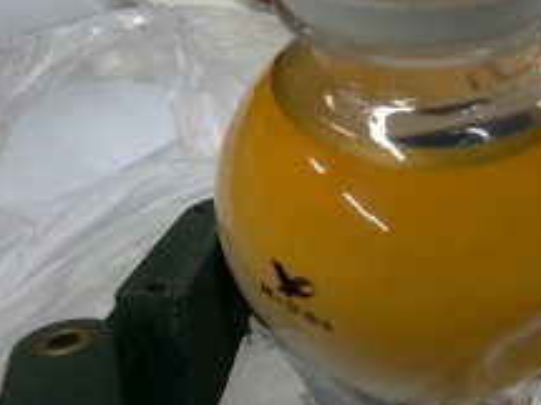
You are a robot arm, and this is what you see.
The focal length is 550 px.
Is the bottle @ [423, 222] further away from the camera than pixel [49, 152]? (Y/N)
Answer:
N
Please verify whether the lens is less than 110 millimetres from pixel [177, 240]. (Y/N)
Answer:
Y
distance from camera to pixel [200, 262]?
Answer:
80 millimetres
